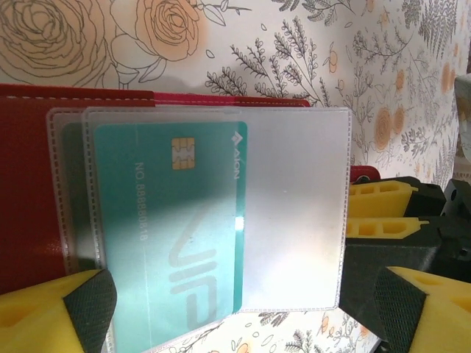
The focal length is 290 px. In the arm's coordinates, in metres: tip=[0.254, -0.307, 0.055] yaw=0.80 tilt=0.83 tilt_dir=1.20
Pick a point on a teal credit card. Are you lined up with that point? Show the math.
Teal credit card: pixel (172, 178)
Spot straight below the gripper: (201, 260)
Error right in the picture ≈ -0.012 m
Error up in the picture ≈ 0.033 m
Picture right, in the arm's axes = (cos(yaw), sin(yaw)) = (cos(0.80), sin(0.80)) = (0.697, 0.717)
Picture up, in the arm's axes = (-sin(yaw), cos(yaw)) = (-0.717, 0.697)
Move = error right * picture right + error up * picture up = -0.012 * (0.697, 0.717) + 0.033 * (-0.717, 0.697) = (-0.032, 0.014) m
Goal = tip + move = (0.254, -0.307) + (-0.032, 0.014) = (0.222, -0.293) m
Length of the move = sqrt((-0.032)^2 + 0.014^2) = 0.035 m
Lined up (within 0.02 m)? 0.035 >= 0.02, so no
